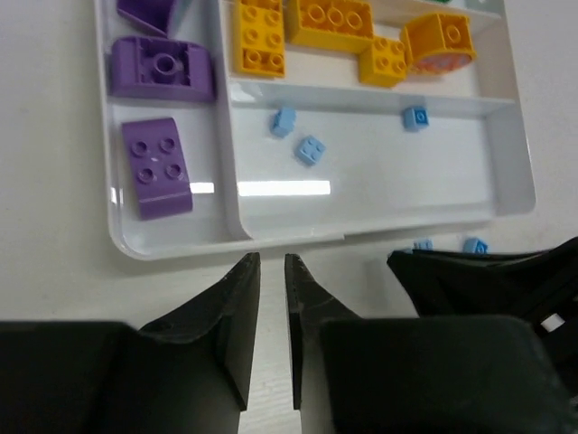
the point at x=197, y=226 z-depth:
0.231 m
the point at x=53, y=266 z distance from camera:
0.202 m
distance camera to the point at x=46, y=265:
0.201 m
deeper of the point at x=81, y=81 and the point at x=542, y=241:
The point at x=542, y=241
